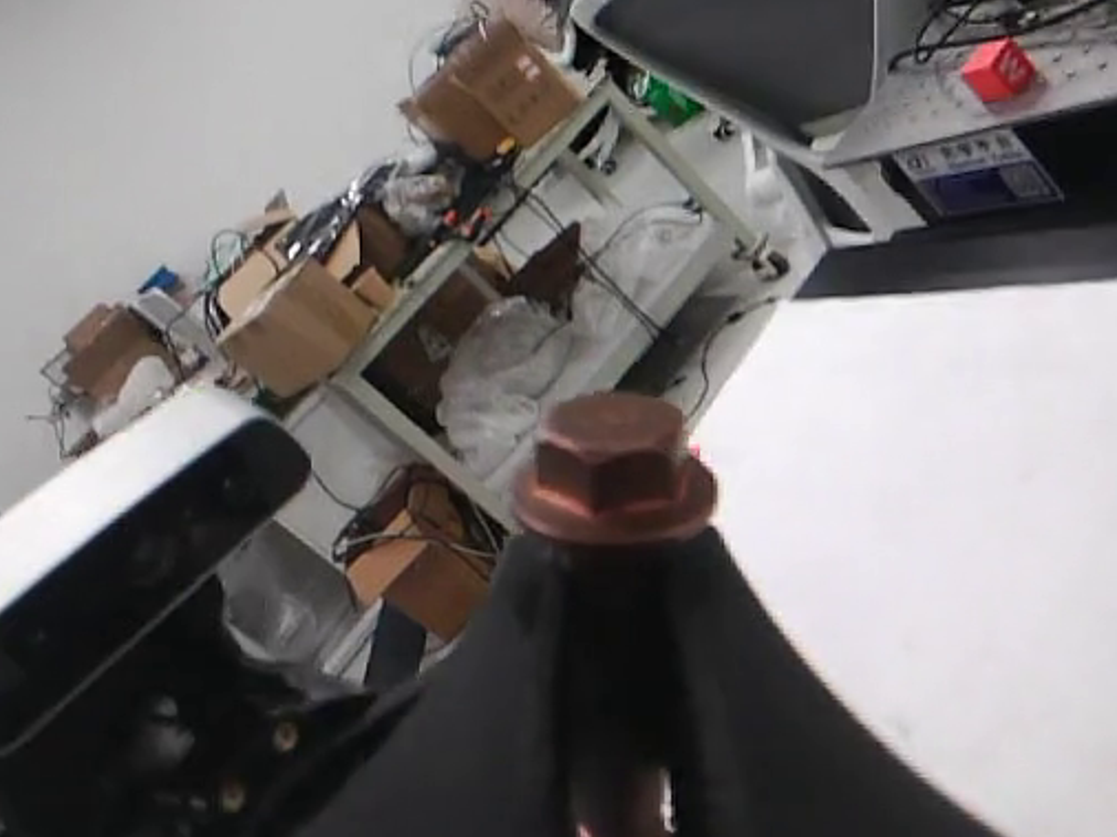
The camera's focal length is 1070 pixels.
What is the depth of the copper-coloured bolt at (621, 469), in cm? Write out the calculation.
True size: about 1.7 cm
Opposite edges: (533, 469), (705, 469)
Size in pixels = 705 - 533 = 172 px
Depth = focal length * true size / size in pixels = 1070 * 1.7 / 172 = 10.6 cm
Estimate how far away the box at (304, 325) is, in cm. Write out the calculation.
True size: about 23.8 cm
Opposite edges: (254, 376), (343, 287)
Size in pixels = sqrt((343 - 254)^2 + (376 - 287)^2) = 126 px
Depth = focal length * true size / size in pixels = 1070 * 23.8 / 126 = 202.1 cm
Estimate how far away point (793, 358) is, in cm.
78.6
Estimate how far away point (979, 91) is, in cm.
74.5
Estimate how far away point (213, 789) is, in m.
0.209
